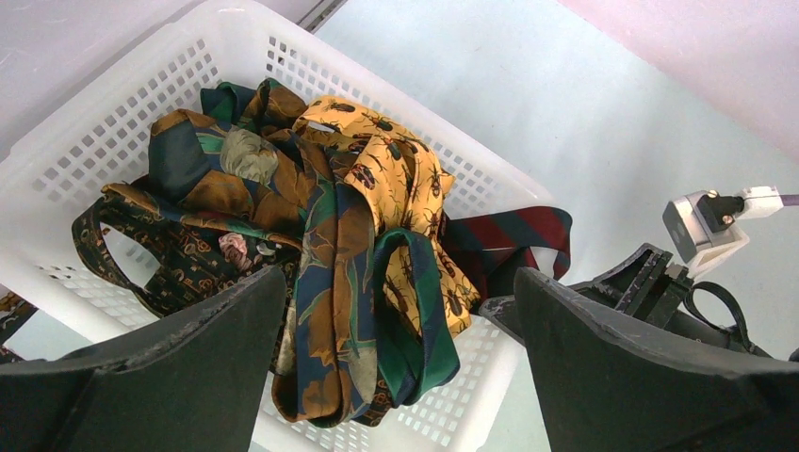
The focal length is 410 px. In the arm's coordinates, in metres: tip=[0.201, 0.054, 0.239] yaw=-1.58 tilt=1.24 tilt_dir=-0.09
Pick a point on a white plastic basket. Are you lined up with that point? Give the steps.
White plastic basket: pixel (231, 42)
Going straight down, the gripper lands at: (351, 322)
Offset right in the picture ≈ -0.109 m
Offset up in the picture ≈ 0.227 m
Picture right, in the arm's axes = (cos(yaw), sin(yaw)) = (cos(-1.58), sin(-1.58)) = (-0.009, -1.000)
Picture up, in the arm's axes = (-sin(yaw), cos(yaw)) = (1.000, -0.009)
Move = offset right * picture right + offset up * picture up = -0.109 * (-0.009, -1.000) + 0.227 * (1.000, -0.009) = (0.228, 0.107) m
New position = tip + move = (0.201, 0.054) + (0.228, 0.107) = (0.429, 0.161) m
Length of the move = sqrt(0.228^2 + 0.107^2) = 0.252 m
Lined up (within 0.02 m)? 0.252 >= 0.02, so no
